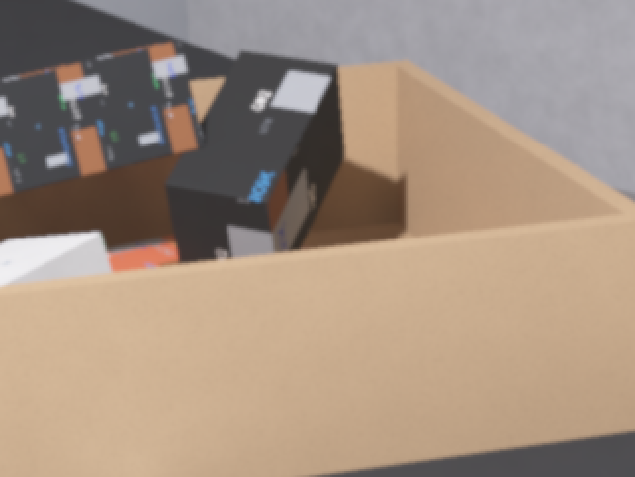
Q: closer one? the box seen at <30, 131> / the surface at <192, 329>
A: The surface at <192, 329> is closer to the camera.
Q: Quick one: depth of the surface at <305, 212>?
A: Looks like 1.151 meters.
Q: Which lies at the greater depth: the surface at <46, 44> or the surface at <386, 386>?
A: The surface at <46, 44> is deeper.
Q: distance from camera to the surface at <38, 224>?
A: The camera is 1.279 meters from the surface at <38, 224>.
Q: Has the surface at <123, 135> got more than 0.4 meters of space between it and the camera? Reply YES or NO.
A: YES
Q: Estimate how far from the lens the surface at <177, 177> is.
A: Roughly 1.096 meters from the viewpoint.
Q: how far is the box seen at <30, 131> from the surface at <123, 135> in real life
A: It comes to 0.056 meters.
